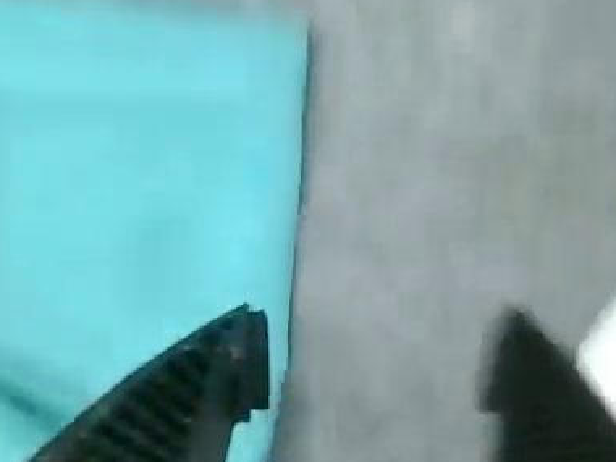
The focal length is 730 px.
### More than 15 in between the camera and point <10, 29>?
no

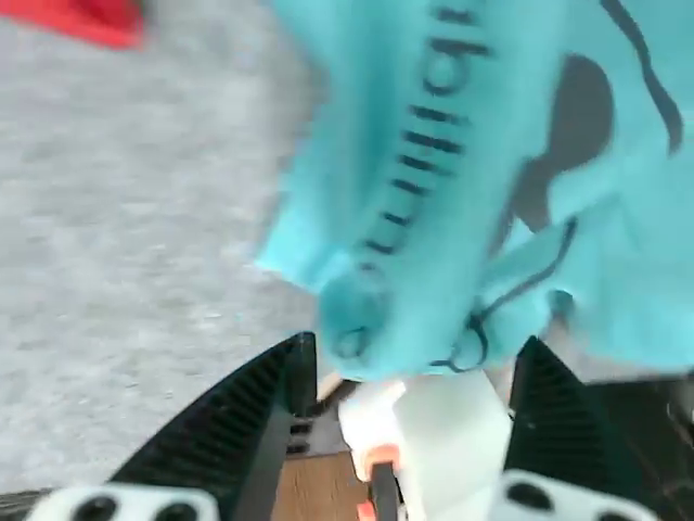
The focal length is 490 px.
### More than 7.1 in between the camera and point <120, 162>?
no

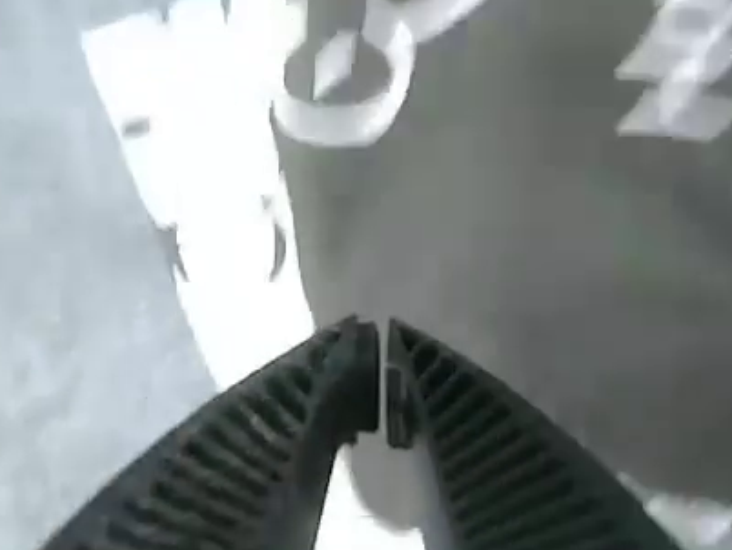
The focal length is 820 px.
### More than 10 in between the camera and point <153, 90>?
no

